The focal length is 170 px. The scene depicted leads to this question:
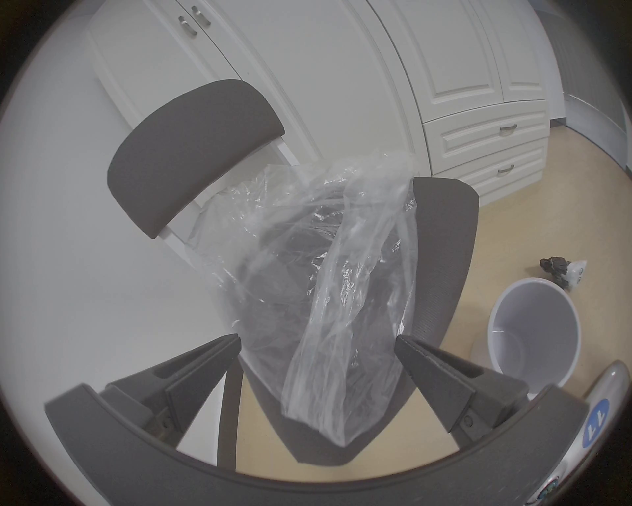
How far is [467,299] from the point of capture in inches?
16.94

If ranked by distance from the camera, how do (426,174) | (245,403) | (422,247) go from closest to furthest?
(422,247) → (426,174) → (245,403)

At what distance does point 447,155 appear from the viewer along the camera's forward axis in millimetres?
437

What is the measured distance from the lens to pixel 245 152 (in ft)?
1.035

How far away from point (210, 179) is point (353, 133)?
0.393m

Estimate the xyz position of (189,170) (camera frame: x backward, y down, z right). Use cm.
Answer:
(-25.8, -15.9, -24.0)

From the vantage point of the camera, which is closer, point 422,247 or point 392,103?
point 422,247

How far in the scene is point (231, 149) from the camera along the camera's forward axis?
295 millimetres

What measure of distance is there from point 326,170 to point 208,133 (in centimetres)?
24.9

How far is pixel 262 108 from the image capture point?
30.5 cm

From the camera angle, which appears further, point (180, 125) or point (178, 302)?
point (178, 302)

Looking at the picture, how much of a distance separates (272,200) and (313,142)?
299mm

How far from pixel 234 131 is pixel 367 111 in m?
0.352

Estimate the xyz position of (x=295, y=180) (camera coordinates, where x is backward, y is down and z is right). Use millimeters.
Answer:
(-281, -127, -35)

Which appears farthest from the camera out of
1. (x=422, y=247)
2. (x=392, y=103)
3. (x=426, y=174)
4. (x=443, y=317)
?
(x=426, y=174)

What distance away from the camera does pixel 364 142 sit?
1.435 feet

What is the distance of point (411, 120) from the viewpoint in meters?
0.378

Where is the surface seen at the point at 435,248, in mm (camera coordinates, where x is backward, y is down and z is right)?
(-153, -6, 123)

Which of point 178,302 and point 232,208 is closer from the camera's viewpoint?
point 232,208

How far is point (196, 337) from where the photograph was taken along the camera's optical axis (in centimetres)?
55.8

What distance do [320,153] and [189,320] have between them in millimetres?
779

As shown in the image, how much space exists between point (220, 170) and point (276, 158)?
199 mm

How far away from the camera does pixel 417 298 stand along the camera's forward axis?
13.2 centimetres
